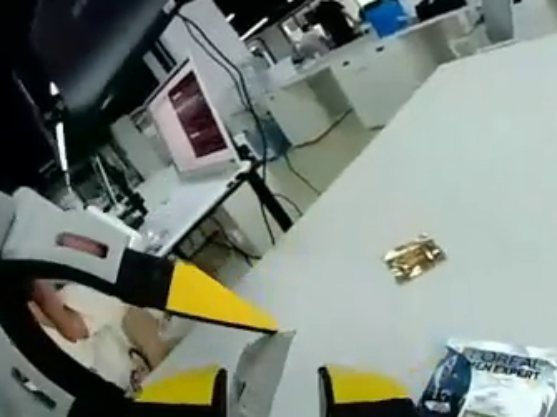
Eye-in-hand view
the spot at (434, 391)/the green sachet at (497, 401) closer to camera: The green sachet at (497, 401).
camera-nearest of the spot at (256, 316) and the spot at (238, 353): The spot at (256, 316).
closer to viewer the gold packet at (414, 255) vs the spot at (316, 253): The gold packet at (414, 255).
